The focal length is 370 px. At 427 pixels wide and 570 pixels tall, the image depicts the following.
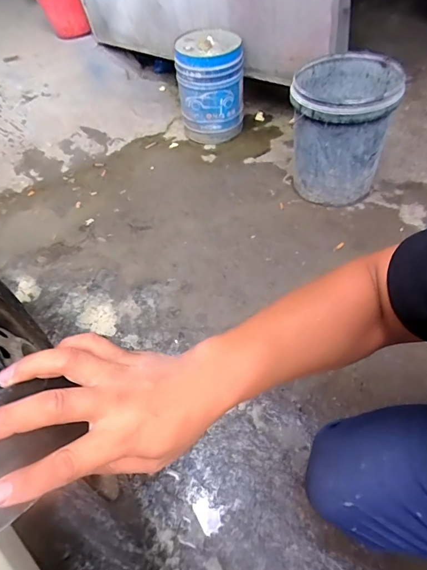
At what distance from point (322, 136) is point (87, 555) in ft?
3.58

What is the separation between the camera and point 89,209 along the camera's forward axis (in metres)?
1.47

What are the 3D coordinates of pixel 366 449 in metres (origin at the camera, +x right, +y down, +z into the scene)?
(0.211, 0.227, 0.504)

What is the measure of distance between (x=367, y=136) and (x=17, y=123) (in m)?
1.64

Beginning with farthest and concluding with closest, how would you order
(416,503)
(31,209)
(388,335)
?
(31,209)
(416,503)
(388,335)

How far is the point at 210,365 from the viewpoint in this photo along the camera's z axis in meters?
0.29

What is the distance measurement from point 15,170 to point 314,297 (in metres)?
1.75

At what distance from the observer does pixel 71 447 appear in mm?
233

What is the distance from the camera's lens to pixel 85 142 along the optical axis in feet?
5.71

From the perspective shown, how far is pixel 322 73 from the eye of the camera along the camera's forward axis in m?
1.18

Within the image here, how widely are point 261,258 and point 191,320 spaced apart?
315 mm

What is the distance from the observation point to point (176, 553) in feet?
2.33

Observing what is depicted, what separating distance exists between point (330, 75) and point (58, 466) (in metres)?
1.34

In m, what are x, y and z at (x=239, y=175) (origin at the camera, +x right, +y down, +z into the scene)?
(0.103, -0.433, 1.461)

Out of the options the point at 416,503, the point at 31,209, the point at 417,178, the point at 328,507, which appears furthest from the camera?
the point at 31,209

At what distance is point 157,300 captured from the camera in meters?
1.12

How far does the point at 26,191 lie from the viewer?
162.0 centimetres

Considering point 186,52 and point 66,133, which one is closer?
point 186,52

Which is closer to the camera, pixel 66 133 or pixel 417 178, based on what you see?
pixel 417 178

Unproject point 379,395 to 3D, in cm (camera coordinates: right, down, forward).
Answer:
(38.6, 25.6, 85.5)

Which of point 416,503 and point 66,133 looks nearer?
point 416,503

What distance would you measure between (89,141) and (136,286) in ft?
3.11

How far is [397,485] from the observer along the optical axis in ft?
1.52
